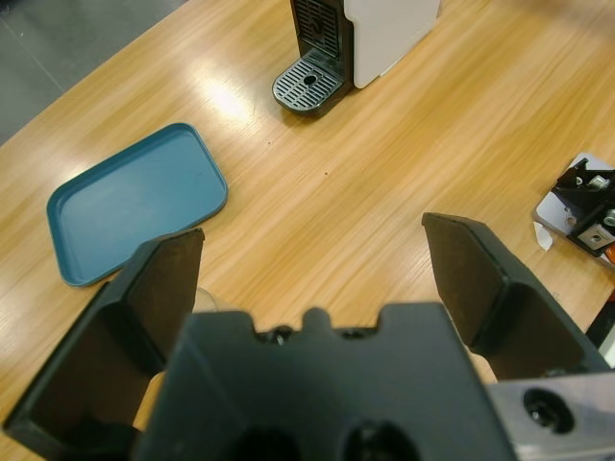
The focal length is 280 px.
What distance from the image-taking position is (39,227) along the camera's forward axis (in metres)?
0.402

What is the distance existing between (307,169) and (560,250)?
12.05 inches

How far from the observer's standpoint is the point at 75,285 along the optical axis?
14.13 inches

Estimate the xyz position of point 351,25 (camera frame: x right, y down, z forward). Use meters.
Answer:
(0.042, -0.254, 0.322)

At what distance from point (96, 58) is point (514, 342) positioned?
7.359 feet

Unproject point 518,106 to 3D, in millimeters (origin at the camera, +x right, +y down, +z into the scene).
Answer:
(271, -189, 373)

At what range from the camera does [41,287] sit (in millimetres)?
369

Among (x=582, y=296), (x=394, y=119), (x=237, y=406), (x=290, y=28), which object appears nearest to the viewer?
(x=237, y=406)

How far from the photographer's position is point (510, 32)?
1.368 feet

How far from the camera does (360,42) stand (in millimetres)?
344

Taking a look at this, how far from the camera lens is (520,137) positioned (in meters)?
0.358

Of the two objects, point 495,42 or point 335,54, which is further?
point 495,42

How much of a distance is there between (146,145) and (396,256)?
1.290 ft

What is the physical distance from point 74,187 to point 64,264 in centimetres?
12.3

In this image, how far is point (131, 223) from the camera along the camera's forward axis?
0.386 meters

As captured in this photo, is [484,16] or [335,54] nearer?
[335,54]

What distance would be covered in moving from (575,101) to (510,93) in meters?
0.082

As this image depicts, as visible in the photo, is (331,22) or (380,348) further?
(331,22)

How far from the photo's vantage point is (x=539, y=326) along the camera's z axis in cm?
6.9

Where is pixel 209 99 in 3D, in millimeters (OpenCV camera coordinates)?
(-164, -234, 445)

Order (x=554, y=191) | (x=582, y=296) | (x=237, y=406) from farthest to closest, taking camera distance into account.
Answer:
(x=554, y=191) → (x=582, y=296) → (x=237, y=406)

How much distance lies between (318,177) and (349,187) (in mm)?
44

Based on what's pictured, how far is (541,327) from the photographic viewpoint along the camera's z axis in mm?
68
